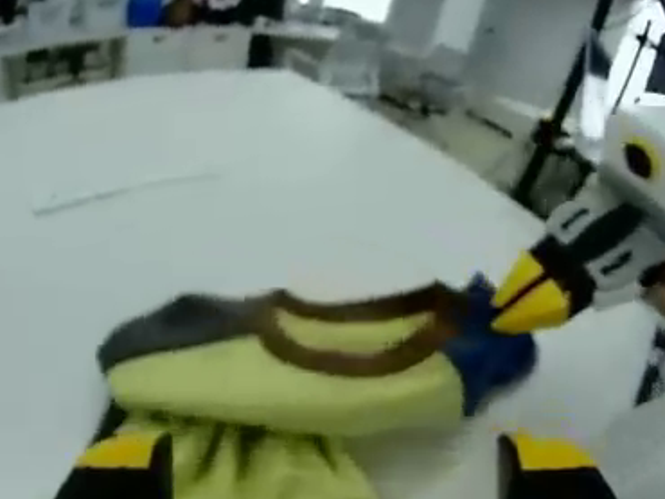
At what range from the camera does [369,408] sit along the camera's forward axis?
0.623 ft

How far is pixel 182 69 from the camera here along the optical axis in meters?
2.012

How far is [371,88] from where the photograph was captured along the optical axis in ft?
7.831

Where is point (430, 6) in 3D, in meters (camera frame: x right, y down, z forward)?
(1.047, -2.654, 3.435)

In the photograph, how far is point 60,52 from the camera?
10.025 feet

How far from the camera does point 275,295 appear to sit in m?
0.278

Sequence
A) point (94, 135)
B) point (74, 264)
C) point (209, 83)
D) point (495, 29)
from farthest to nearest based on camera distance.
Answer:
point (495, 29) > point (209, 83) > point (94, 135) > point (74, 264)

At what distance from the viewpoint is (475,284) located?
0.340 metres

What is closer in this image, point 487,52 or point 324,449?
point 324,449

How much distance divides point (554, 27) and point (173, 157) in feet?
15.965

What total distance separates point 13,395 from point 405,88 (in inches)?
144.97

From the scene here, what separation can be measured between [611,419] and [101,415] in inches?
18.39

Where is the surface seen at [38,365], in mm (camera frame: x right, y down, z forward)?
(-228, 85, 221)

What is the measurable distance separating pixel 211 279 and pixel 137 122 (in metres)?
0.440

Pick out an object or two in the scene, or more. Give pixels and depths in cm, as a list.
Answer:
- white table (281, 160): 57.1 cm

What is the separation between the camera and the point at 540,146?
773 mm

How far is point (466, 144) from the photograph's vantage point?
12.030 feet

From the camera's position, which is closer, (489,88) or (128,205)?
(128,205)
